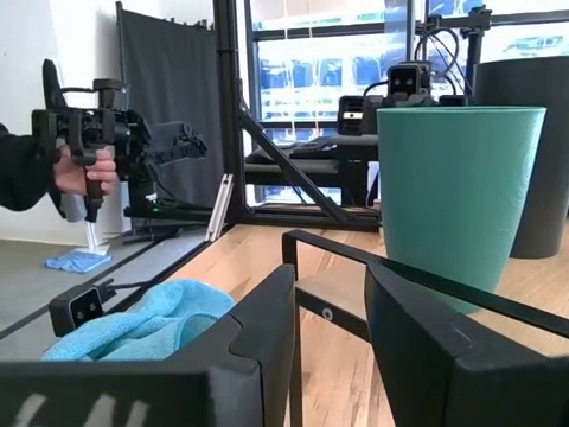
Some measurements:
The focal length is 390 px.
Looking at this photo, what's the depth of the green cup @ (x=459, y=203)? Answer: about 0.168 meters
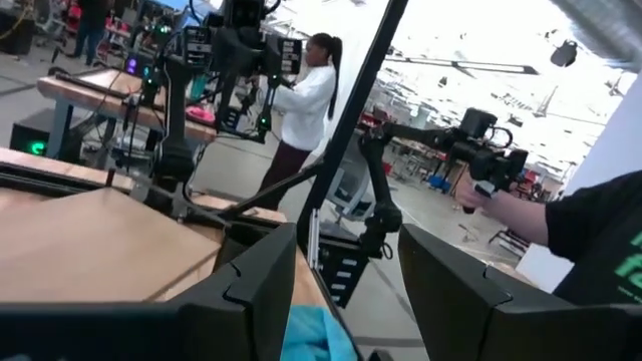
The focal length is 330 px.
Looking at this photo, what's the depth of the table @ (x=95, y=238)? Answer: about 0.362 meters
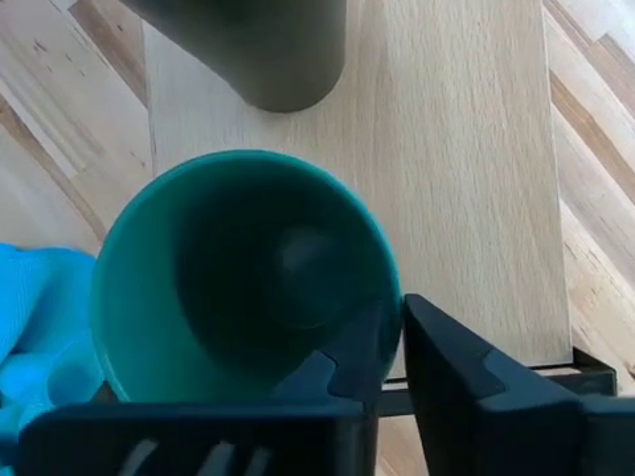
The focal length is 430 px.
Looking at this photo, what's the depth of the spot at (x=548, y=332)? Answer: about 0.198 meters
